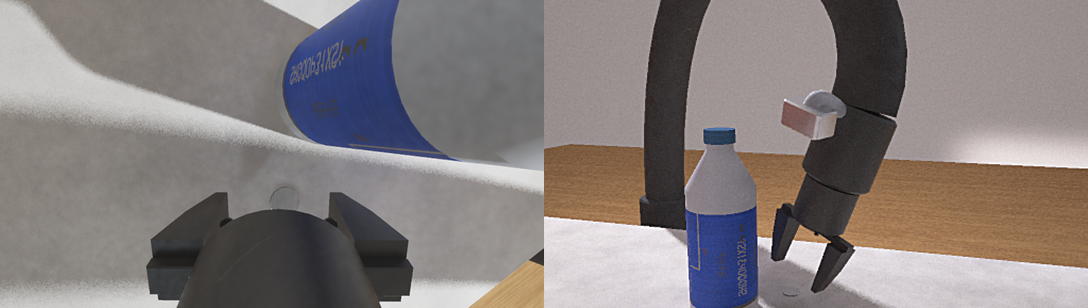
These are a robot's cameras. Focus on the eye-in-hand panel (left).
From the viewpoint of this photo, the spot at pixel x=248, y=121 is 18.8 centimeters away.
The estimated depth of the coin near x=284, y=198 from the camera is 19.6 centimeters.
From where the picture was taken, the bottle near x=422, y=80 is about 7.8 centimeters away.
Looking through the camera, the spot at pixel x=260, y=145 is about 19.1 centimeters away.
